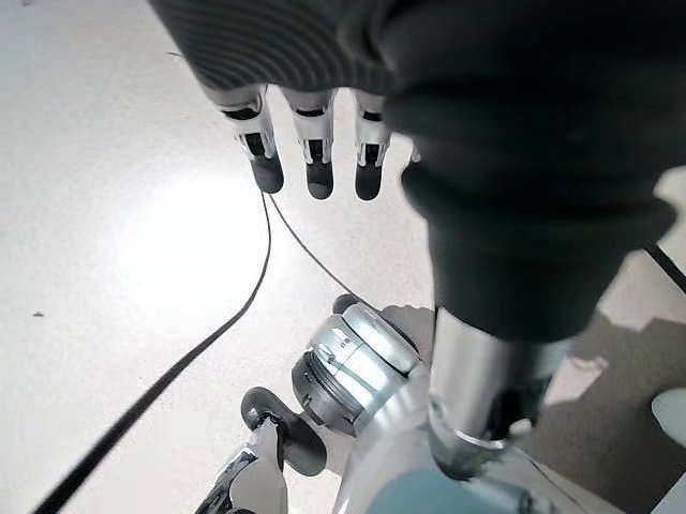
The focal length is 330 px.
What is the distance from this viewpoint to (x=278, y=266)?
0.635 m

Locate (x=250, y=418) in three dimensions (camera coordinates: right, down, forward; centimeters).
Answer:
(-15.3, 23.5, 57.5)

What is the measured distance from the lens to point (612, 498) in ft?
2.039

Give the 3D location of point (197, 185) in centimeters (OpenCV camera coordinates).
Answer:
(-27.2, -19.3, 63.9)

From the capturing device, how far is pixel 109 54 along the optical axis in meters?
0.661

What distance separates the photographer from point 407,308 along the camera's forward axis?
62.7 centimetres

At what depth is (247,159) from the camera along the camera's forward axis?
64.1 centimetres

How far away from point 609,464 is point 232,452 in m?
0.719

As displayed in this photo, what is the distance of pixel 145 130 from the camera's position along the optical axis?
2.125 feet

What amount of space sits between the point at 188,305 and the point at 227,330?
0.089 m

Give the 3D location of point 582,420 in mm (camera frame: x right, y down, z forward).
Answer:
(472, 261, 632)

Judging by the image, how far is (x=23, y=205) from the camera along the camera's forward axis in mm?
645

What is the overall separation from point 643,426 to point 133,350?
990mm

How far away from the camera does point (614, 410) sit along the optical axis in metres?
0.631

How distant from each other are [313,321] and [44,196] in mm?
581

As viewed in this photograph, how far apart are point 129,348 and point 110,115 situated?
0.461 metres

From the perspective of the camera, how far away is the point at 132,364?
62.6 cm

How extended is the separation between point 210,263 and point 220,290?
55 mm
